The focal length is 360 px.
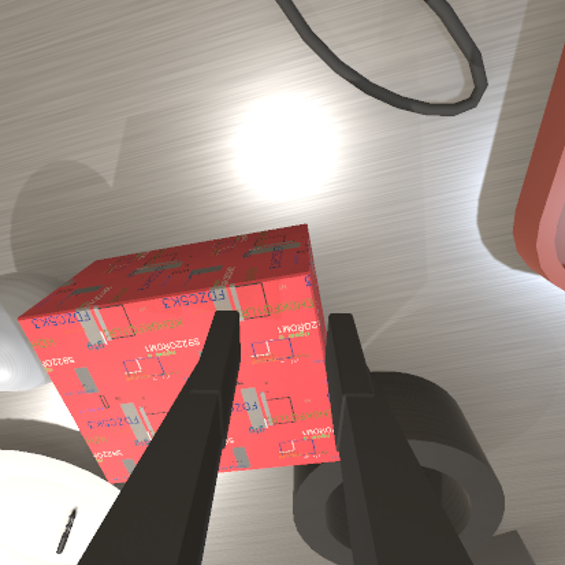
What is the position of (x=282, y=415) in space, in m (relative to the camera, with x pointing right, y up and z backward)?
(0.000, -0.055, -0.153)

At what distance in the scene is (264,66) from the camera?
0.148 meters

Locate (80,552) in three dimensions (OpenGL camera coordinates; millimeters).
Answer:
(-162, -216, -303)

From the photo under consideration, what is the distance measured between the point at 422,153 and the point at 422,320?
8.9 centimetres

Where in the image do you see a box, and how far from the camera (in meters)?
(156,337), 0.139 meters

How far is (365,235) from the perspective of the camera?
178 millimetres

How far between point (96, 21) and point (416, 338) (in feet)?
0.700

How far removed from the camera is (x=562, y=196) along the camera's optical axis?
146 mm

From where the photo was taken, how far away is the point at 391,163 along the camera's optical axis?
0.162 meters

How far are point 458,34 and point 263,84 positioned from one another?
7.9 centimetres

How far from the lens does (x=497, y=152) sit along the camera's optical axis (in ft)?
0.518

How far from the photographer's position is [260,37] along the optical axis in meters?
0.143

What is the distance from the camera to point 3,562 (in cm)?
30.6

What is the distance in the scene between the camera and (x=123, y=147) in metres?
0.165

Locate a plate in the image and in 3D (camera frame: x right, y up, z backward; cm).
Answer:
[10,517], at (-20.8, -17.9, -28.7)

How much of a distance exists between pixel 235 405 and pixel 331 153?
0.385ft
